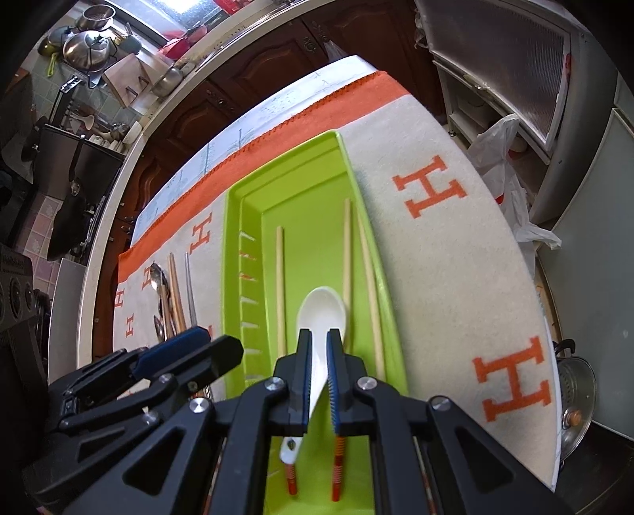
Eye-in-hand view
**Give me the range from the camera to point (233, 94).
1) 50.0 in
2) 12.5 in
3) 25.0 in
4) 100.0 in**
3

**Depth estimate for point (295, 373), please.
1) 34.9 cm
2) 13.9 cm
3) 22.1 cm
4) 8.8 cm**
4

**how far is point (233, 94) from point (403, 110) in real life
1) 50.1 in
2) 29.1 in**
2

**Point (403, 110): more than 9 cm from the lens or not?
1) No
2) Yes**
2

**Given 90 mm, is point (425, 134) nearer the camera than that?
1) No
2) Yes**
1

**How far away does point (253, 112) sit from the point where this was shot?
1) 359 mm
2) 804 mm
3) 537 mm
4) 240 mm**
1

